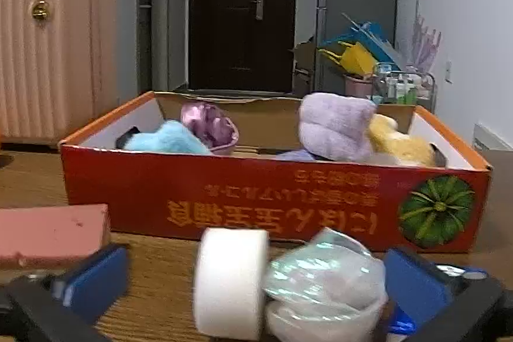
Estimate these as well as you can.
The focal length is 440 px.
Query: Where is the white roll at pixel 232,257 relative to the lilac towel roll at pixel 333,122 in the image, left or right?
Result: left
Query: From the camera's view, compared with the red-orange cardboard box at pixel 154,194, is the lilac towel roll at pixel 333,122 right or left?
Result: right
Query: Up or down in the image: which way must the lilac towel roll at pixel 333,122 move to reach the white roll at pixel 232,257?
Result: down
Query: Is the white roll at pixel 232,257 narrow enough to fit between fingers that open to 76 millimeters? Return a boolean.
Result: true
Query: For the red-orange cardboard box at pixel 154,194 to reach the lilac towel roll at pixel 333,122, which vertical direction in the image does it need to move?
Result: up
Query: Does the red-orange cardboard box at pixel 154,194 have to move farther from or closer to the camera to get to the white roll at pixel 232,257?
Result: closer
